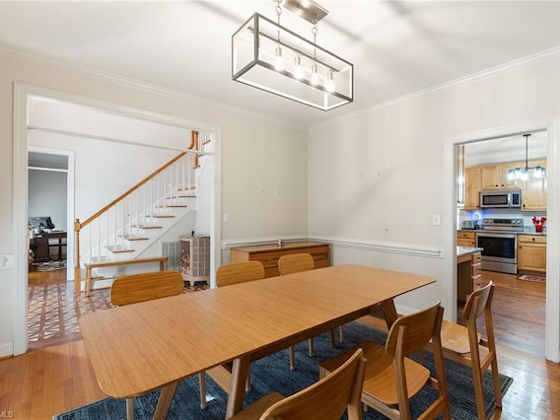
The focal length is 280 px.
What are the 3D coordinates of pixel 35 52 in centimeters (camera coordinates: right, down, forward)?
(-216, -139, 255)

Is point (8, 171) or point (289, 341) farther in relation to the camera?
point (8, 171)

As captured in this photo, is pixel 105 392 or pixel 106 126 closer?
pixel 105 392

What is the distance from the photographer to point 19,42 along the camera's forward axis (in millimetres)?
2414

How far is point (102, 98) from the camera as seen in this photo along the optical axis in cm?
290

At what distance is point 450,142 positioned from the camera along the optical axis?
9.91 feet

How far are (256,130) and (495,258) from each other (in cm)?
557

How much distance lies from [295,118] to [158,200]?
131 inches

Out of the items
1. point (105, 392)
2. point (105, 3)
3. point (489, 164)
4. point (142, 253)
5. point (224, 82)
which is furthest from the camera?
point (489, 164)

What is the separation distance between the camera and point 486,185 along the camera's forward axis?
6326 mm

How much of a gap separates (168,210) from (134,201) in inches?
25.3

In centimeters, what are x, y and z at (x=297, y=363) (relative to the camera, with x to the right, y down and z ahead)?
(15, 131, 242)

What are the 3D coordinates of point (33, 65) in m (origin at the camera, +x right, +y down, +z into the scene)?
(-2.22, -1.30, 2.60)

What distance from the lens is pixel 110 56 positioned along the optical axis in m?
2.60

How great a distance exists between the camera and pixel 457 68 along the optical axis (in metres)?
2.71

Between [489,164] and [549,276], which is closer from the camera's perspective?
[549,276]

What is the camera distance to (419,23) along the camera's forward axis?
2.05 meters

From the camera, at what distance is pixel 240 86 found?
320 centimetres

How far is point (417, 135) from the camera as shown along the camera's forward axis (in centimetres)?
331

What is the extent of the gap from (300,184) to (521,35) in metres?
3.07

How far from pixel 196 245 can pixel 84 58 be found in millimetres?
3013

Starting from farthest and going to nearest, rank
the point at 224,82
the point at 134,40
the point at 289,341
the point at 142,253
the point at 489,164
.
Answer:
1. the point at 489,164
2. the point at 142,253
3. the point at 224,82
4. the point at 134,40
5. the point at 289,341

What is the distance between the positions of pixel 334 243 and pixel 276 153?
1.64 meters
